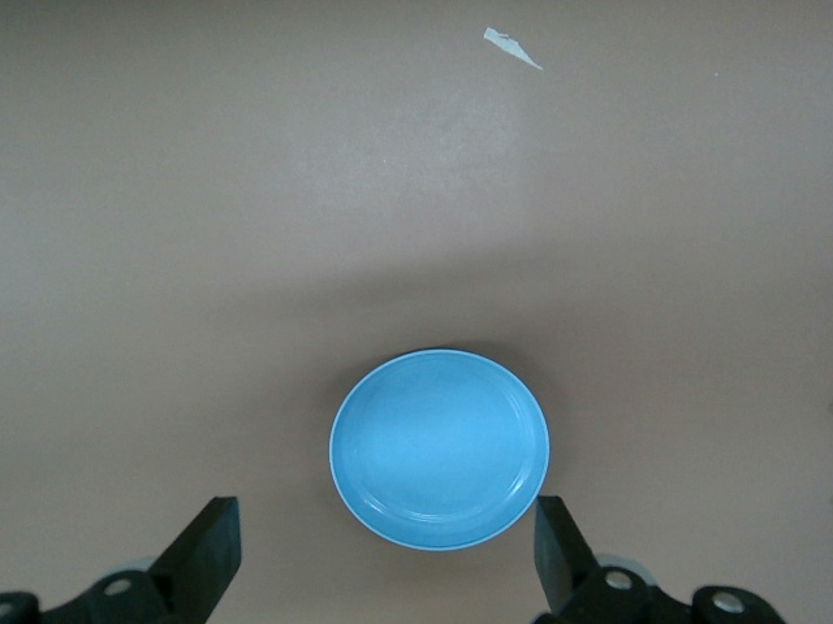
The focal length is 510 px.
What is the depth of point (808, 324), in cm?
45.9
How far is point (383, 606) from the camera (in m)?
0.52
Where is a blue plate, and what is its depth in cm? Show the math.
Pixel: (440, 441)
Opposite edges: (329, 449), (548, 449)
Span in the image = 548 - 329 = 219 px
Physical span ≈ 19.9 cm
Distance = focal length × physical span / span in the image = 510 × 19.9 / 219 = 46.3 cm
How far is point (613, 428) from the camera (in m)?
0.48
